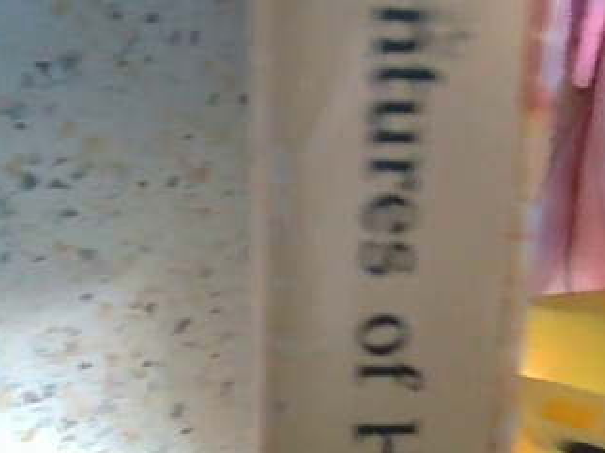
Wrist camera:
**Question:** Which is the closer of the two, point (575,406) or the orange Huckleberry book located at (387,266)?
**Answer:** orange Huckleberry book located at (387,266)

**Question:** Find the distance between point (393,239) and the camera. I need it in centimetres. Leave out the unit.
**Answer:** 4.7

**Question:** Does point (433,281) or point (246,293) sit farther from the camera?
**Answer:** point (246,293)

**Question:** From the orange Huckleberry book located at (387,266), how far is point (117,262), in centimetres? Leave out the unit.
**Answer:** 8.2

**Question:** For point (270,69) and point (123,310), which is farther from the camera?
**Answer:** point (123,310)

